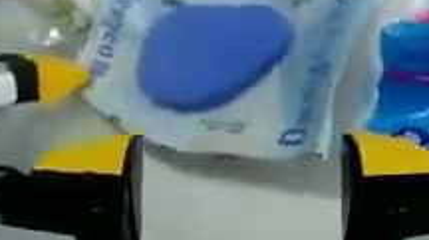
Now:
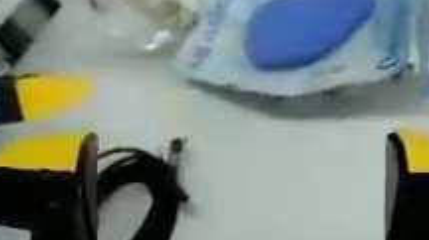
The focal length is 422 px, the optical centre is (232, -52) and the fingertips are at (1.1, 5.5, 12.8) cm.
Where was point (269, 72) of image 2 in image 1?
[159, 110]
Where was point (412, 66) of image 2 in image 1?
[320, 153]
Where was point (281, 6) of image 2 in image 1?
[183, 22]
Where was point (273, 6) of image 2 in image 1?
[174, 20]
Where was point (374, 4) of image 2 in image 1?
[291, 42]
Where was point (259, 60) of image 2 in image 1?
[149, 91]
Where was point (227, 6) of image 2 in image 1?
[124, 13]
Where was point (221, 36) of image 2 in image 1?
[118, 52]
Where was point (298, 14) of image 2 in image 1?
[201, 38]
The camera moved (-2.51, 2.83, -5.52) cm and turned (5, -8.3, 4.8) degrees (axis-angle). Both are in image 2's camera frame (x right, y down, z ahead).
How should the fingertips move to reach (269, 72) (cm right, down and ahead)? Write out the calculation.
Same point in image 1: (159, 110)
Lens distortion: large, but it has little effect on this depth
Corrected for the turn = (159, 110) rotated by (-5, 8.3, -4.8) degrees = (235, 155)
Parallax in y = 155 - 72 = 83 px
Pixels from centre = 155 - (-52) = 207 px
Depth = (focal length * move down - pixels from centre * move ahead) / parallax = (422 * 2.83 - 207 * (-5.52)) / 83 = (1194.26 - (-1142.64)) / 83 = 2336.9 / 83 = 28.2 cm
Right of the camera ~ 2.5 cm
Down from the camera ~ 8.6 cm
From the fingertips = (right, down, depth) - fingertips = (2.5, 8.6, 28.2) - (1.1, 5.5, 12.8) = (1.4, 3.1, 15.4) cm
Between the fingers? no
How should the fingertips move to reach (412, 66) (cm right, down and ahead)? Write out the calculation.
Same point in image 1: (320, 153)
Lens distortion: large, but it has little effect on this depth
Corrected for the turn = (320, 153) rotated by (-5, 8.3, -4.8) degrees = (413, 200)
Parallax in y = 200 - 66 = 134 px
Pixels from centre = 200 - (-52) = 252 px
Depth = (focal length * move down - pixels from centre * move ahead) / parallax = (422 * 2.83 - 252 * (-5.52)) / 134 = (1194.26 - (-1391.04)) / 134 = 2585.3 / 134 = 19.3 cm
Right of the camera ~ 9.0 cm
Down from the camera ~ 6.0 cm
From the fingertips = (right, down, depth) - fingertips = (9.0, 6.0, 19.3) - (1.1, 5.5, 12.8) = (7.9, 0.5, 6.5) cm
Between the fingers? no
